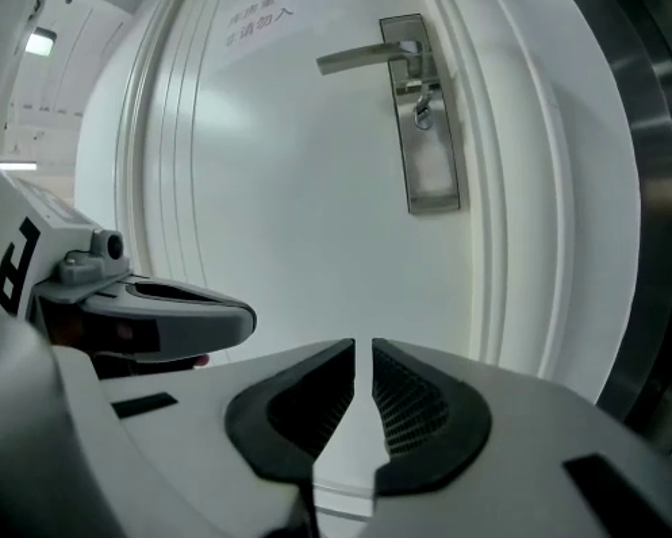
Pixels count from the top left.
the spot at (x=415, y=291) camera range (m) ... 0.27
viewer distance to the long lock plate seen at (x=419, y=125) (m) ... 0.21
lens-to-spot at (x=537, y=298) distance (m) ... 0.18
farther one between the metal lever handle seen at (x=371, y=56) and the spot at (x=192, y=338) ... metal lever handle seen at (x=371, y=56)
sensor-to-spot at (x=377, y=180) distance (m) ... 0.25
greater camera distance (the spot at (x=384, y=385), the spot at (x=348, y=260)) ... spot at (x=348, y=260)
